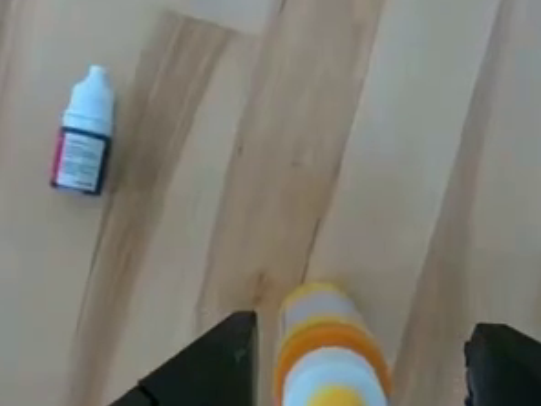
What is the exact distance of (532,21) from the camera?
233 mm

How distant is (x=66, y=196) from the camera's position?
24.3 cm

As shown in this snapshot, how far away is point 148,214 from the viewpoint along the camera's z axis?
9.53 inches

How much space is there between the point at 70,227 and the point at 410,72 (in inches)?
5.88

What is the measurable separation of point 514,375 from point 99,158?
18.1 centimetres

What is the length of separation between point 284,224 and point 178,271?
4.7 centimetres

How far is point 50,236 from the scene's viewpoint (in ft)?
0.800

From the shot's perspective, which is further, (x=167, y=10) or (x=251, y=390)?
(x=167, y=10)

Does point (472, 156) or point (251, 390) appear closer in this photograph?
point (251, 390)

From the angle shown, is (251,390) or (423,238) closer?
(251,390)

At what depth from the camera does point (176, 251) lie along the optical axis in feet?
0.796

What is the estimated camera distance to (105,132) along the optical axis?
0.228m

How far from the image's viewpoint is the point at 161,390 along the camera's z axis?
73 millimetres

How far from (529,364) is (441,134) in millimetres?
167

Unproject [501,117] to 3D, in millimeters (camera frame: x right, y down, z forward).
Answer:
(94, -34, 235)

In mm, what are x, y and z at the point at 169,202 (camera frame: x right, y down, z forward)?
(-40, 0, 242)

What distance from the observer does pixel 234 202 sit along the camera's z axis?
24.1 cm
